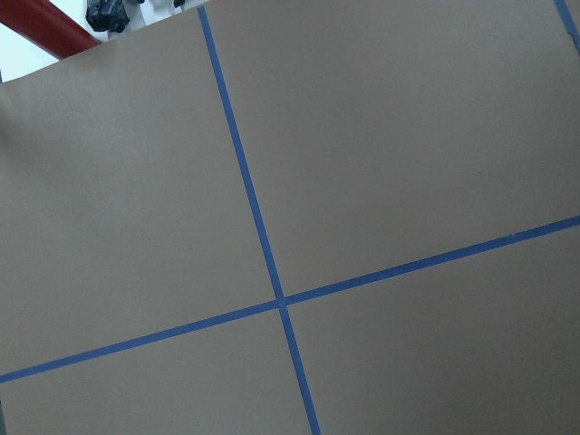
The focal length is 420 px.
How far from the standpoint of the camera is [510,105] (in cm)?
47.1

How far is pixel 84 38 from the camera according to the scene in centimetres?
63.1

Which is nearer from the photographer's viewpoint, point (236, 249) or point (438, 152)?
point (438, 152)

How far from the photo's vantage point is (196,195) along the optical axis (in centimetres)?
52.8

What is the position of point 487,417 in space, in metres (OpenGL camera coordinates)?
(0.210, -0.210, -0.448)

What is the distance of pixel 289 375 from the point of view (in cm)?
48.9

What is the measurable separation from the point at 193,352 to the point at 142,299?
0.093m

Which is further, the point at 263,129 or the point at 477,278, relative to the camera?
the point at 263,129

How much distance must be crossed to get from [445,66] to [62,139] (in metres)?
0.499

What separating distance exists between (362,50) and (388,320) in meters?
0.319

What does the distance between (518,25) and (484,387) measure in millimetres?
404

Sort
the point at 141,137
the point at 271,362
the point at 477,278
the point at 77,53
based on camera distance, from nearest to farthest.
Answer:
1. the point at 477,278
2. the point at 271,362
3. the point at 141,137
4. the point at 77,53

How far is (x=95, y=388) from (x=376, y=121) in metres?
0.479

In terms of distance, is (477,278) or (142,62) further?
(142,62)

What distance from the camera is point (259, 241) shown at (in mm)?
509

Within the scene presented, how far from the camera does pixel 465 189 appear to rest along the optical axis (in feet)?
1.546

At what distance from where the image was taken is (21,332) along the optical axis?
1.824 ft

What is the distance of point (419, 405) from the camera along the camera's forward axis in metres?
0.461

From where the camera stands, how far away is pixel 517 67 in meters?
0.473

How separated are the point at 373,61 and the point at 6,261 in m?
0.546

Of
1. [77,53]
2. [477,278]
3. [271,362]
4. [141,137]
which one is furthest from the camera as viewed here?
[77,53]

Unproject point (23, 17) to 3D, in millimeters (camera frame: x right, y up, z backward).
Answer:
(-342, 259, -535)

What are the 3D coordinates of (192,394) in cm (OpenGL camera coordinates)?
(-11.8, -21.1, -50.8)
